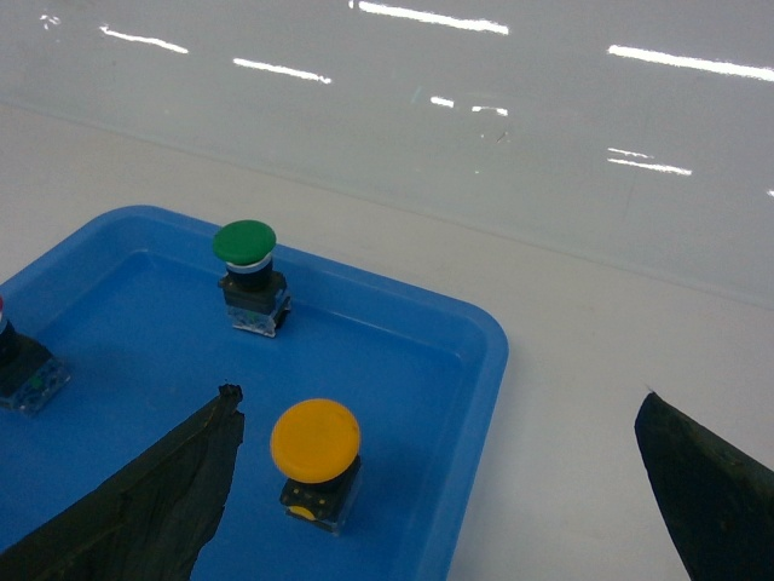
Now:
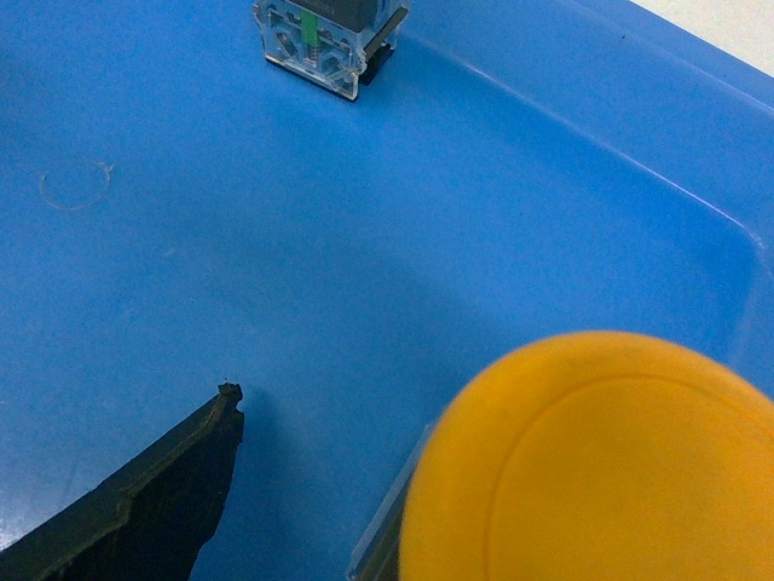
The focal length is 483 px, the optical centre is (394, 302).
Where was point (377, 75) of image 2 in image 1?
[284, 322]
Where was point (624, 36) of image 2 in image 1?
[379, 289]
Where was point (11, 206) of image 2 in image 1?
[139, 412]
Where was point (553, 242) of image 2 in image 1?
[367, 378]
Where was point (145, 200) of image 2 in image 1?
[192, 398]
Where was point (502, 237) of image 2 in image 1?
[344, 381]
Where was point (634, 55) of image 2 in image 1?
[385, 295]
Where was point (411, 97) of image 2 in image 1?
[300, 329]
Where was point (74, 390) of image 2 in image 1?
hidden
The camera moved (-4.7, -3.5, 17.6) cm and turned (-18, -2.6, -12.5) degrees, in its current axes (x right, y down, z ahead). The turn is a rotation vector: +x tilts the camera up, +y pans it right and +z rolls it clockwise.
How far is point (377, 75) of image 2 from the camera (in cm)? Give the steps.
Same point in image 1: (284, 322)
Lens distortion: small
Without the rotation = (284, 322) rotated by (18, 2.6, 12.5) degrees = (318, 145)
Shift in y = 145 - 75 = 70 px
Pixels from centre = 145 - 302 = -157 px
Depth = (focal length · move down - pixels from centre · move ahead) / shift = (483 · (-3.5) - (-157) · 17.6) / 70 = (-1690.5 - (-2763.2)) / 70 = 1072.7 / 70 = 15.3 cm
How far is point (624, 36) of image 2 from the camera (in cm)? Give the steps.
Same point in image 1: (379, 289)
Lens distortion: small
Without the rotation = (379, 289) rotated by (18, 2.6, 12.5) degrees = (421, 131)
Shift in x = 421 - 624 = -203 px
Pixels from centre = 421 - 394 = 27 px
Depth = (focal length · move right - pixels from centre · move ahead) / shift = (483 · (-4.7) - 27 · 17.6) / (-203) = (-2270.1 - 475.2) / (-203) = -2745.3 / (-203) = 13.5 cm
